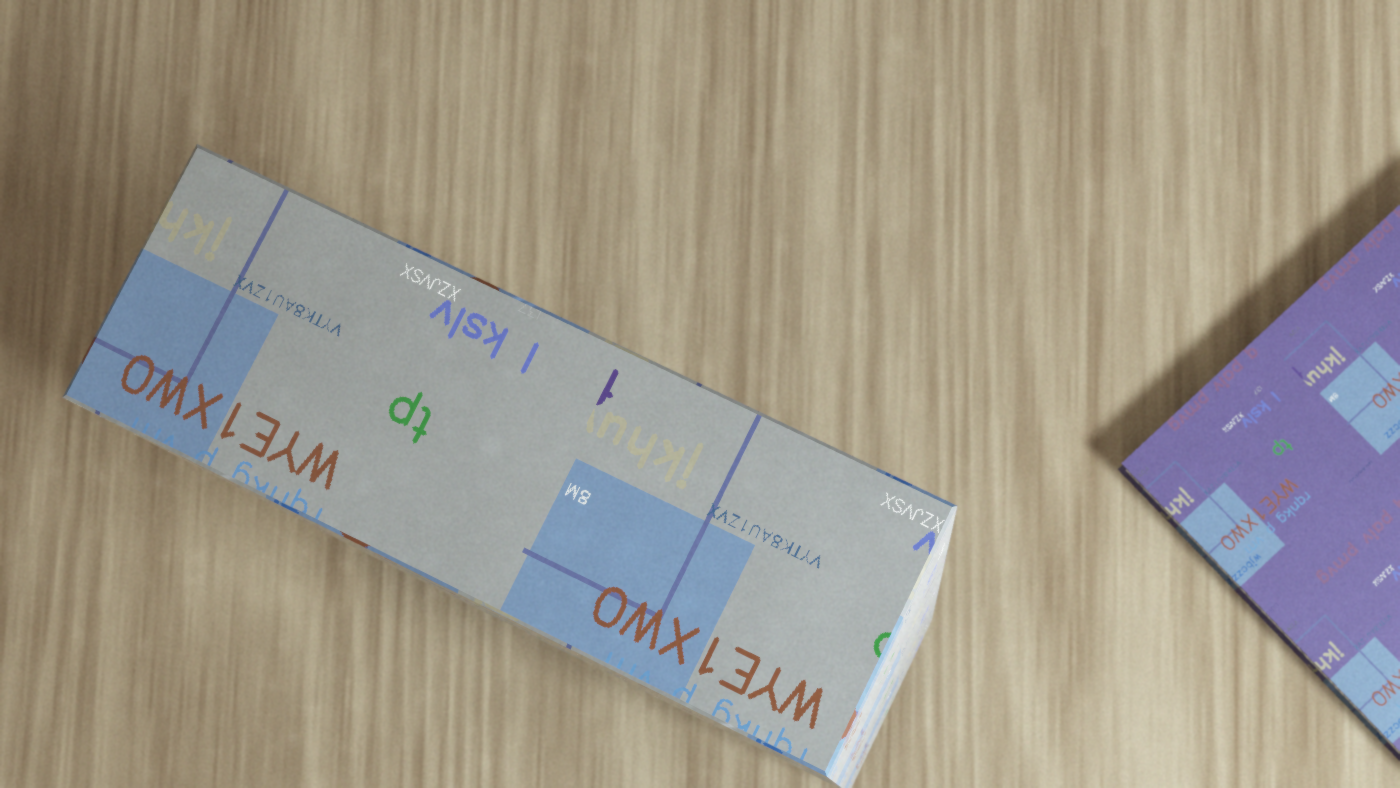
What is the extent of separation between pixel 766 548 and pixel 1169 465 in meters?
0.31

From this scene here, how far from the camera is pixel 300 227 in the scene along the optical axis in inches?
21.22

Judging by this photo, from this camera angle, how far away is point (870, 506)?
52.0 cm

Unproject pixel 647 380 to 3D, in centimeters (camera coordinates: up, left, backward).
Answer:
(0.3, 1.1, -52.8)

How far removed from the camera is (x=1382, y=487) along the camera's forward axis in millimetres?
798

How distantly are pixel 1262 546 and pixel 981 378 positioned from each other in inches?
4.13

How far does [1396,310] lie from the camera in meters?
0.81

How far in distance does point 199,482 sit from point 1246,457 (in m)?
0.34

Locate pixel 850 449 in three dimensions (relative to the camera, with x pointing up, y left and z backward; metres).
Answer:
(-0.018, -0.049, -0.826)

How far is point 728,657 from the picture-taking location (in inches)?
20.36

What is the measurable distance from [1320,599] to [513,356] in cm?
35.9

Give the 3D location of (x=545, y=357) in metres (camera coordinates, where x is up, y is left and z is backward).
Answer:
(0.008, 0.032, -0.530)

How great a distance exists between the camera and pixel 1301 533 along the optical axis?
0.80 m

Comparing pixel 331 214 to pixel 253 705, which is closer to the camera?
pixel 331 214

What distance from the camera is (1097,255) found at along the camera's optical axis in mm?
831

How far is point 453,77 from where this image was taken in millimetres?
858

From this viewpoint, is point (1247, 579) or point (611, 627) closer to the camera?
point (611, 627)

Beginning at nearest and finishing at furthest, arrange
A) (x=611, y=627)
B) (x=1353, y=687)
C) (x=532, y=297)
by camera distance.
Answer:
(x=611, y=627), (x=1353, y=687), (x=532, y=297)

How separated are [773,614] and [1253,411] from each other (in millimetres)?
331

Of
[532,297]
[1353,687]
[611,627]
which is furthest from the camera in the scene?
[532,297]

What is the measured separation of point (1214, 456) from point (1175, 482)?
0.01 metres

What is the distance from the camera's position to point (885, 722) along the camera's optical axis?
811mm
